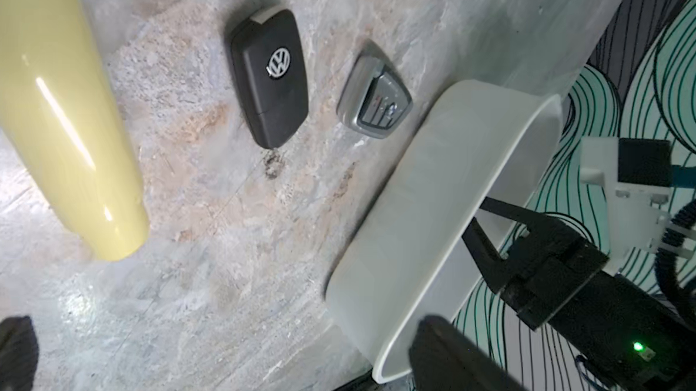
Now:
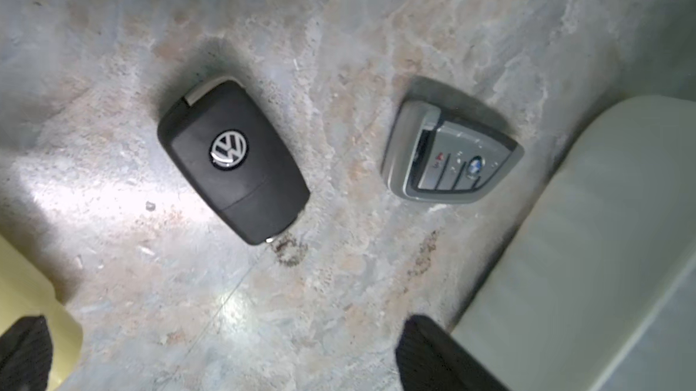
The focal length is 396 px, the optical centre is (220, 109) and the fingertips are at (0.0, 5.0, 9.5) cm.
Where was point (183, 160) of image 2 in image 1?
[247, 66]
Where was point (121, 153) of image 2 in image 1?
[192, 59]
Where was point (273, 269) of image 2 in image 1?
[260, 180]
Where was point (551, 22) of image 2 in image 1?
[435, 19]
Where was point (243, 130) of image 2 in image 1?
[290, 49]
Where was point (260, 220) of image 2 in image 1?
[279, 129]
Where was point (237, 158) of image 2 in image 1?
[282, 71]
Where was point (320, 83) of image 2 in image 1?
[319, 30]
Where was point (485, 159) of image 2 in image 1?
[396, 105]
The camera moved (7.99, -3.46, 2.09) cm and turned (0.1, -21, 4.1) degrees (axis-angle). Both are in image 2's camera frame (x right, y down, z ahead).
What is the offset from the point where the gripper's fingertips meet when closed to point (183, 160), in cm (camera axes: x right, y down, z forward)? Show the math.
In image 1: (247, 66)
Lens distortion: small
With the camera's turn undone = (247, 66) rotated by (-0.1, 21, -4.1) degrees = (400, 55)
Parallax in x = 400 − 183 = 217 px
Pixels from centre = 400 − 220 = 180 px
Depth = (focal length × move right − pixels from centre × move ahead) / parallax = (396 × 7.99 − 180 × 2.09) / 217 = (3164.04 − 376.2) / 217 = 2787.84 / 217 = 12.8 cm
Right of the camera = (x − centre x) × depth / focal length = (183 − 220) × 12.8 / 396 = -1.2 cm
Down from the camera = (y − centre y) × depth / focal length = (160 − 109) × 12.8 / 396 = 1.6 cm
From the fingertips = (right, down, depth) − fingertips = (-1.2, 1.6, 12.8) − (0.0, 5.0, 9.5) = (-1.2, -3.4, 3.3) cm
Would closing now pinch that exact spot? no
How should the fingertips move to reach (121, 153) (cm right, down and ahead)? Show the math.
In image 1: (192, 59)
Lens distortion: small
With the camera's turn undone = (192, 59) rotated by (-0.1, 21, -4.1) degrees = (337, 54)
Parallax in x = 337 − 121 = 216 px
Pixels from centre = 337 − 220 = 117 px
Depth = (focal length × move right − pixels from centre × move ahead) / parallax = (396 × 7.99 − 117 × 2.09) / 216 = (3164.04 − 244.53) / 216 = 2919.51 / 216 = 13.5 cm
Right of the camera = (x − centre x) × depth / focal length = (121 − 220) × 13.5 / 396 = -3.4 cm
Down from the camera = (y − centre y) × depth / focal length = (153 − 109) × 13.5 / 396 = 1.5 cm
From the fingertips = (right, down, depth) − fingertips = (-3.4, 1.5, 13.5) − (0.0, 5.0, 9.5) = (-3.4, -3.5, 4.0) cm
Would closing now pinch that exact spot? no
